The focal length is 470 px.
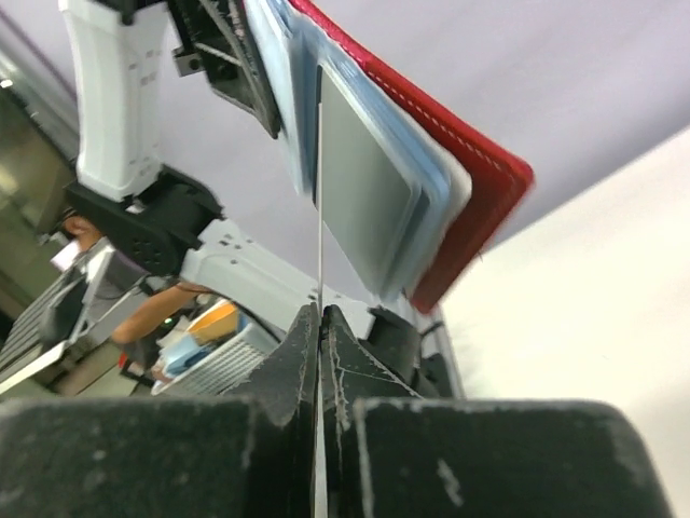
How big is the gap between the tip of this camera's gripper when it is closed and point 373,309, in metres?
0.34

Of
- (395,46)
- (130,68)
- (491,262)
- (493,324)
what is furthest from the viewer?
(491,262)

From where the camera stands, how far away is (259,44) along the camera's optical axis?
190 mm

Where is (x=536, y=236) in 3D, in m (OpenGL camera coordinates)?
(0.276, 0.032, -0.684)

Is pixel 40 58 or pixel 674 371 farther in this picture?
pixel 40 58

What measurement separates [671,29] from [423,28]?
321 mm

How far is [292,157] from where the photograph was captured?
206mm

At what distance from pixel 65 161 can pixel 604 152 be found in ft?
2.49

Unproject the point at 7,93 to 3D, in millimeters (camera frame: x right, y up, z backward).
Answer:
(-422, 207, -559)

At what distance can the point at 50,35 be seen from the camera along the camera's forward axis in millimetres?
667

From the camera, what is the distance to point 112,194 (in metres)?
0.42

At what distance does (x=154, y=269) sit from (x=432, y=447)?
1.505 feet

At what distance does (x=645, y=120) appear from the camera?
2.224 ft

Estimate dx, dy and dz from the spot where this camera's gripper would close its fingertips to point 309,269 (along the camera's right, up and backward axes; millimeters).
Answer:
(-54, -1, -667)

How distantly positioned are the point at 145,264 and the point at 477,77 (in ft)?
1.68

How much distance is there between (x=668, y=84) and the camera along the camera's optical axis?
655 millimetres

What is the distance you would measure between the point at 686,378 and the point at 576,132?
0.41 metres

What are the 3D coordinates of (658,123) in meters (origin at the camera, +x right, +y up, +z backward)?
(0.446, 0.193, -0.679)

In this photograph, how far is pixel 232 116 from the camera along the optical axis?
699mm

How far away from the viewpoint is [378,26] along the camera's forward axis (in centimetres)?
63.9

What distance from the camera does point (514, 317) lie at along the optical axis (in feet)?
1.92

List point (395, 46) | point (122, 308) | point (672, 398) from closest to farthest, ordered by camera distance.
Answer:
point (672, 398) < point (395, 46) < point (122, 308)

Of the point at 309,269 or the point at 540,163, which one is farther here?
the point at 309,269

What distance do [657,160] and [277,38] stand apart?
642 mm

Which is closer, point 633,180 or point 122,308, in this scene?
point 633,180

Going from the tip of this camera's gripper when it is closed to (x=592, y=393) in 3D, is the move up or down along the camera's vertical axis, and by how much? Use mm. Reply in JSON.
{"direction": "down", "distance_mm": 108}

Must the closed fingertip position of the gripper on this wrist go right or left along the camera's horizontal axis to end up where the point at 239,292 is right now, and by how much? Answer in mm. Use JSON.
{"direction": "left", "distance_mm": 96}
